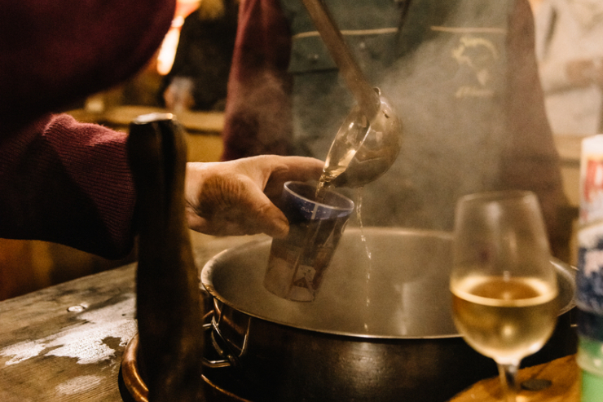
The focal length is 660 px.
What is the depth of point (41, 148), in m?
0.669
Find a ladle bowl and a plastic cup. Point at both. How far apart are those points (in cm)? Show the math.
Ladle bowl: at (364, 146), depth ≈ 62.3 cm
Plastic cup: at (305, 240), depth ≈ 62.1 cm
Gap in the image plane ≈ 10.5 cm
Depth gap = 62.3 - 62.1 = 0.2 cm
Total distance = sqrt(gap in the image plane^2 + depth gap^2) = sqrt(10.5^2 + 0.2^2) = 10.5 cm
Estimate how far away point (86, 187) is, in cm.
66.9
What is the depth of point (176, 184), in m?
0.433
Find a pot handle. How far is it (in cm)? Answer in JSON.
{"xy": [226, 348], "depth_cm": 57.3}
